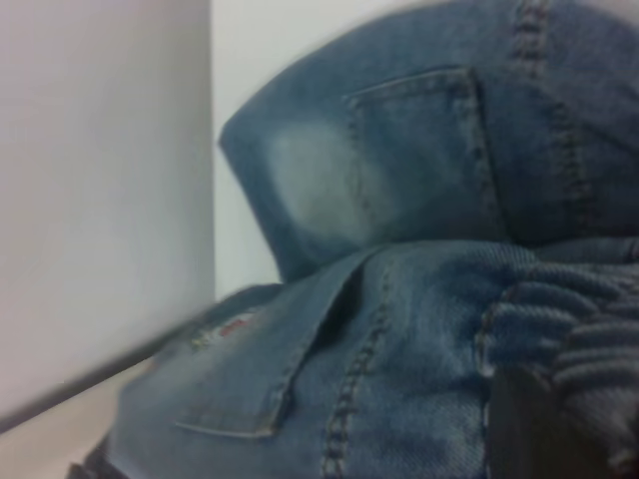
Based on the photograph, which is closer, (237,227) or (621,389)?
(621,389)

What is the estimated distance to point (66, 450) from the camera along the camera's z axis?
3.268ft

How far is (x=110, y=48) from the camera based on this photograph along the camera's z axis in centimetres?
52.3

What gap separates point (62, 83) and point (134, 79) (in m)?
0.07

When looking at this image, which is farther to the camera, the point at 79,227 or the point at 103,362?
the point at 103,362

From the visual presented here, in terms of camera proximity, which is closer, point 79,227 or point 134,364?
point 79,227

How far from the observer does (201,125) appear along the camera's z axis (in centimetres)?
67.8

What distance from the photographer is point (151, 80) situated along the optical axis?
1.898 ft

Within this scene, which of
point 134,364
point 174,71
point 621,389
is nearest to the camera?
point 621,389

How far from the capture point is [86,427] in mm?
1021

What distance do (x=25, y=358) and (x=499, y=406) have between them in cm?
90.6

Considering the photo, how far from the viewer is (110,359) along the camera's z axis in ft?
3.52

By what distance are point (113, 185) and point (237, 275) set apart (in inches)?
7.88

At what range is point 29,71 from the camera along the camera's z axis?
1.627 ft

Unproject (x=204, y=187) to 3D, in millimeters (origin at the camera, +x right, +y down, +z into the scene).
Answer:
(-143, -75, 787)

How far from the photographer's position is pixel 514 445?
0.313ft

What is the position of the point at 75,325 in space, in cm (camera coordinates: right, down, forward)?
(-35.0, 11.9, 89.7)

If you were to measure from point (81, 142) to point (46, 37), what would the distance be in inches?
5.24

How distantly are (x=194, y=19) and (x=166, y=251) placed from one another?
40.8 cm

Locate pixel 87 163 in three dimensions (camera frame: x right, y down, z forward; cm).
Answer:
(-23.2, -8.3, 62.5)

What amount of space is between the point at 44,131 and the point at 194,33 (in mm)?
162

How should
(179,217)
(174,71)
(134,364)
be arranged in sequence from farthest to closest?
1. (134,364)
2. (179,217)
3. (174,71)

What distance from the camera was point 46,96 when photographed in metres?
0.53
